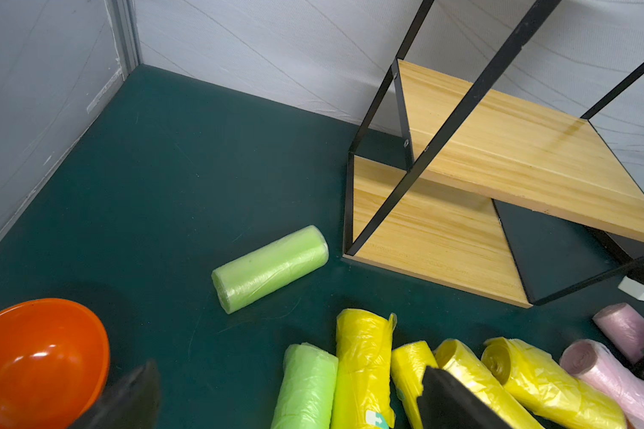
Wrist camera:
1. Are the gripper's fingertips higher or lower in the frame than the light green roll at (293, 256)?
In the frame, the gripper's fingertips appear lower than the light green roll at (293, 256).
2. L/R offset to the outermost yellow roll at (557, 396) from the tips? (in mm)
285 millimeters to the right, roughly.
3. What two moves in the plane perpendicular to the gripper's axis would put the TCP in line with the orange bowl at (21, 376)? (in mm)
Aligning the claw with the orange bowl at (21, 376) in gripper coordinates takes 226 millimeters to the left and 127 millimeters down.
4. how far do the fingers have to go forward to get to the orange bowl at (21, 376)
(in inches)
Still 3.8 inches.
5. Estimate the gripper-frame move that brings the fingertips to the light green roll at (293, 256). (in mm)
Go 3 millimeters to the right, 96 millimeters down and 220 millimeters forward.
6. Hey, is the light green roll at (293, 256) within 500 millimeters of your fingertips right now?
Yes.
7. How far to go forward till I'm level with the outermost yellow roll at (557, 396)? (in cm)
It's 13.2 centimeters.
